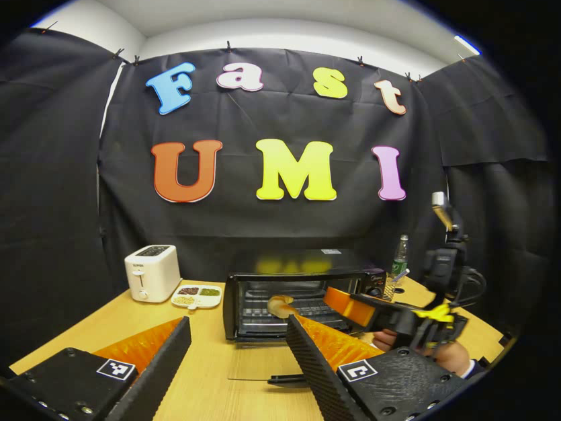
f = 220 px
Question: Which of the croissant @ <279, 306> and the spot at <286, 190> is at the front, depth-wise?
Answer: the croissant @ <279, 306>

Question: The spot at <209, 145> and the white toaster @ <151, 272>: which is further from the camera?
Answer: the spot at <209, 145>

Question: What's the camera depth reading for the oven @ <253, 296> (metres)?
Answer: around 0.51 m

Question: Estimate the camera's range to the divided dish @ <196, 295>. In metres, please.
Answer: around 0.53 m

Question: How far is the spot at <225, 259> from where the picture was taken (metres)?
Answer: around 0.78 m

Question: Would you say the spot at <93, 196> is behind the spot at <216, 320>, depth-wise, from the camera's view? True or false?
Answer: true

